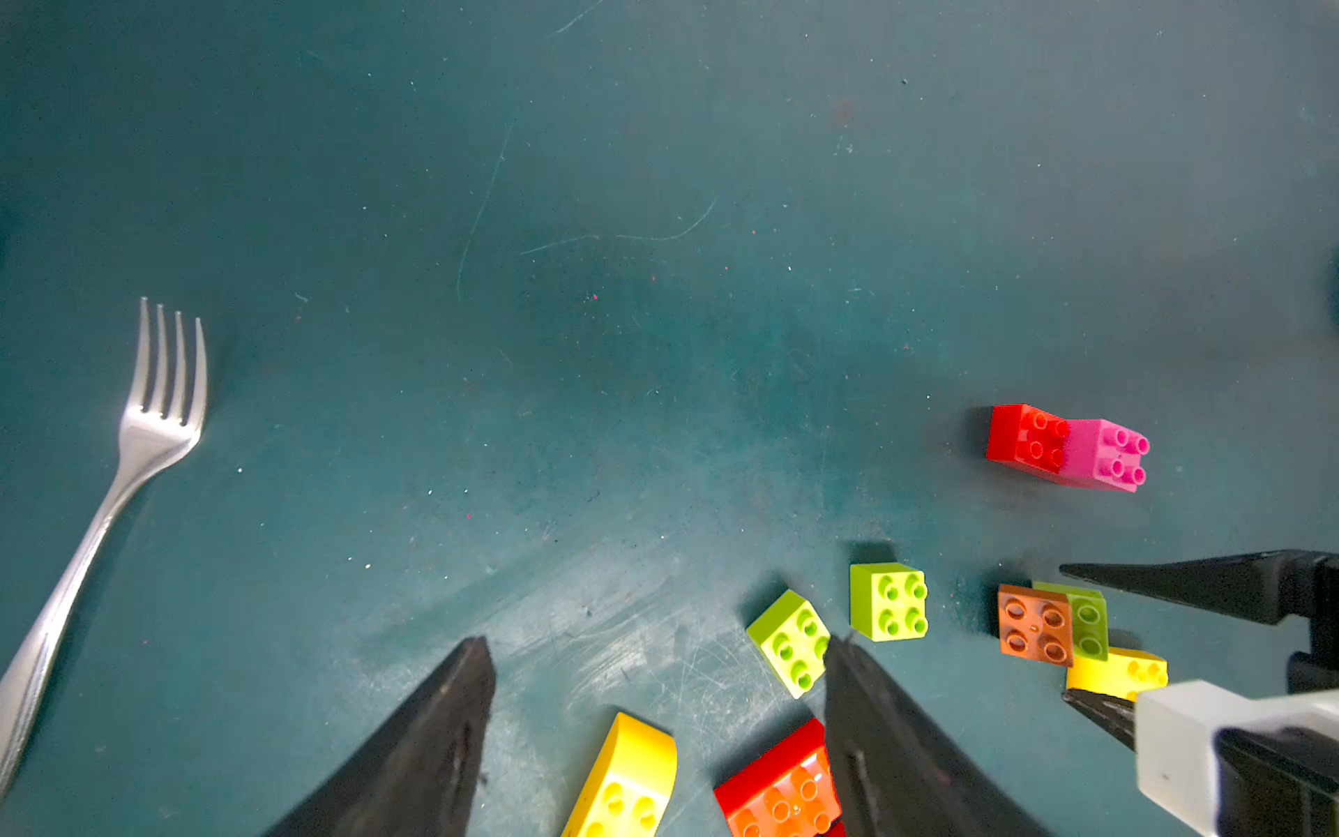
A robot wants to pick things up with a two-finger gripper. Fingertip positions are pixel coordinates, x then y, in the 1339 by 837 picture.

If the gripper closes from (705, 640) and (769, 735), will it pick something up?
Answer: No

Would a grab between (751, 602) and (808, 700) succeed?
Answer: Yes

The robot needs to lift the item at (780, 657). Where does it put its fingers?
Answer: [[757, 693], [822, 588]]

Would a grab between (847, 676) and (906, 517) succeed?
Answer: Yes

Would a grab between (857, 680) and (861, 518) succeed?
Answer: Yes

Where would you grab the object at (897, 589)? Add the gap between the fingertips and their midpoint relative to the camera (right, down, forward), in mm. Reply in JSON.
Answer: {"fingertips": [[870, 545], [889, 651]], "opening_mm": 54, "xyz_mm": [117, 96, 252]}

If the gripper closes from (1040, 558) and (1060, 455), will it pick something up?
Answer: No

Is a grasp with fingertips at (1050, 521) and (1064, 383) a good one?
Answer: Yes

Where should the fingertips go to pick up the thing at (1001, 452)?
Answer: [[1044, 496], [1059, 403]]

